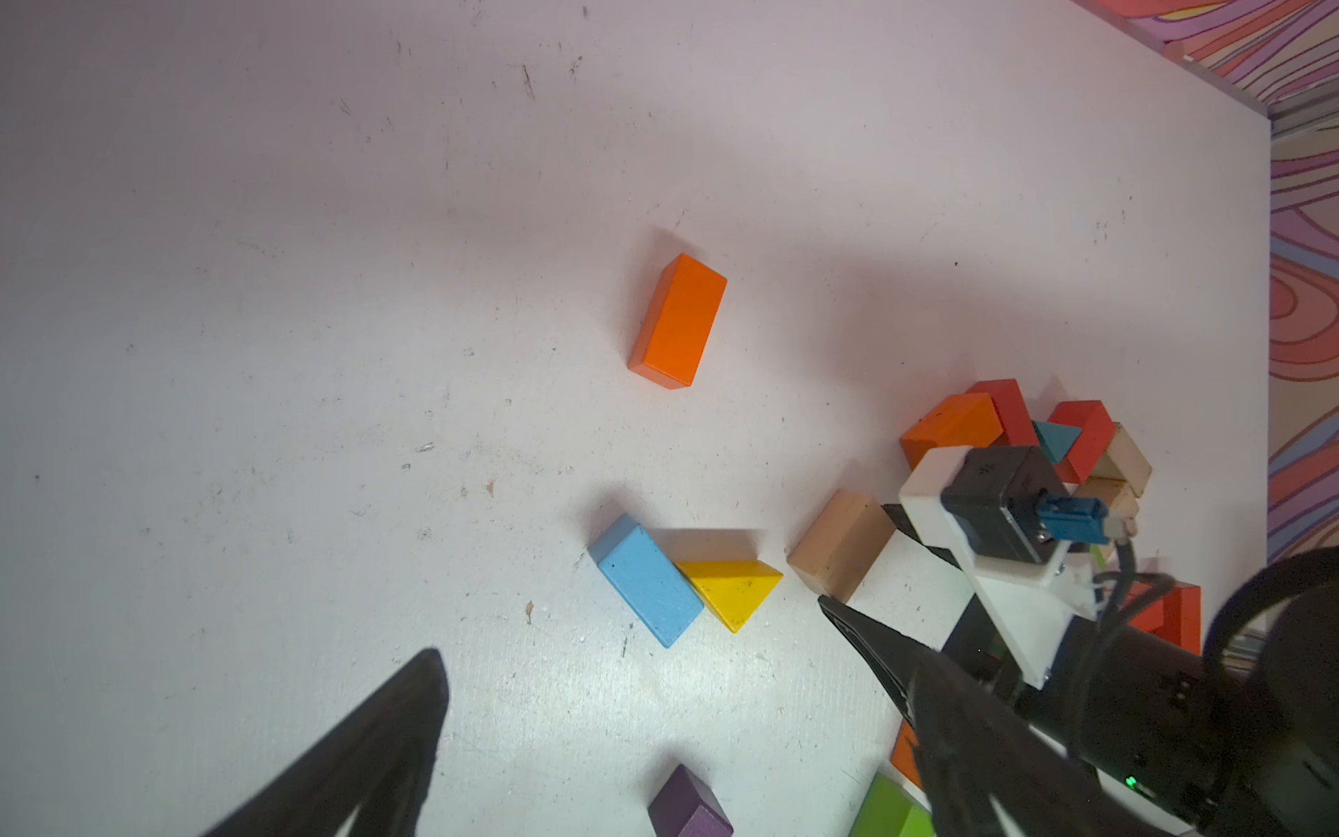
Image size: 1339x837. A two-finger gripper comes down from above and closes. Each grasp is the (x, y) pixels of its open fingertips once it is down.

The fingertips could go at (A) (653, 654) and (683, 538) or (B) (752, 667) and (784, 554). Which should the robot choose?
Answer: A

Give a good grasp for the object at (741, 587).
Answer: [[653, 653], [688, 538]]

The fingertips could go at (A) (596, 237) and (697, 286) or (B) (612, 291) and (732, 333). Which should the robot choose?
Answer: B

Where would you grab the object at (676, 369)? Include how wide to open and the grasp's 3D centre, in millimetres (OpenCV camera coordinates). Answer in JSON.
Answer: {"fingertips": [[628, 306], [709, 349]], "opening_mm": 52, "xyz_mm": [-1, -43, 262]}

